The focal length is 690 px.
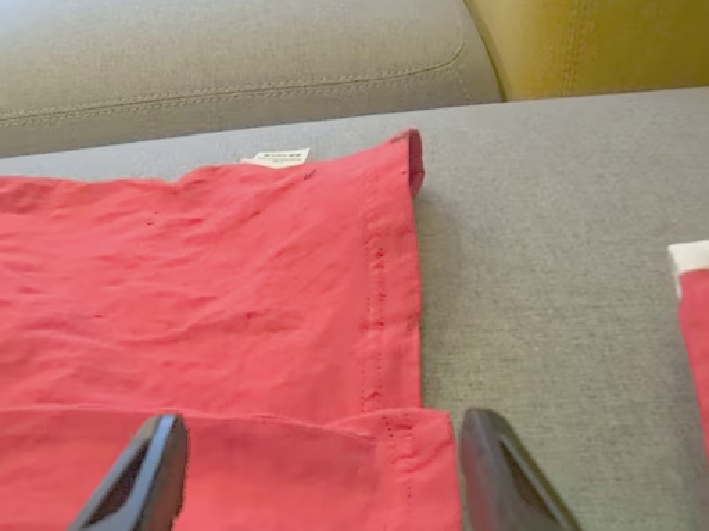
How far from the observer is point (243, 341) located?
211mm

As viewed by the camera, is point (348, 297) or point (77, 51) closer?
point (348, 297)

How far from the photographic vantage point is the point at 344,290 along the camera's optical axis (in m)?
0.222

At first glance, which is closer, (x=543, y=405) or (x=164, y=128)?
(x=543, y=405)

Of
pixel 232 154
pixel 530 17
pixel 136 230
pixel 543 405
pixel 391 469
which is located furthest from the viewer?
pixel 530 17

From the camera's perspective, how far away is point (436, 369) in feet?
0.678

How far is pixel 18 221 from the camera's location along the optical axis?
28.6 cm

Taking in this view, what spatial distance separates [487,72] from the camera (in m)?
0.600

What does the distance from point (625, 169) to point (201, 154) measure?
201 mm

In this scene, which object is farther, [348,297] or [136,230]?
[136,230]

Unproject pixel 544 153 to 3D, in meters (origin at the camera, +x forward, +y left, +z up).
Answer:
(0.324, -0.085, 0.049)

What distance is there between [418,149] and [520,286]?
72 mm

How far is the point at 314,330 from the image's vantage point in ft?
0.691

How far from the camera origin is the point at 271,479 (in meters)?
0.161

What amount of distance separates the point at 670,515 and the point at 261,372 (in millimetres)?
114

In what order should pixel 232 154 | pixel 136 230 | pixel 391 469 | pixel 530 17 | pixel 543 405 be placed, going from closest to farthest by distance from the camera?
1. pixel 391 469
2. pixel 543 405
3. pixel 136 230
4. pixel 232 154
5. pixel 530 17

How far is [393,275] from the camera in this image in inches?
8.69

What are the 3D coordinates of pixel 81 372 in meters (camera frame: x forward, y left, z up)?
(0.199, 0.082, -0.032)

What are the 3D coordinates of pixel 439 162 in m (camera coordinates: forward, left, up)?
(0.322, -0.038, 0.045)

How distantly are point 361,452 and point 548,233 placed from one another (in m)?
0.134

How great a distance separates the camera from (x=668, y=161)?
12.21 inches

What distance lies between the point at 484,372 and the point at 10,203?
21.9cm

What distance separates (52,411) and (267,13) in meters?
0.513
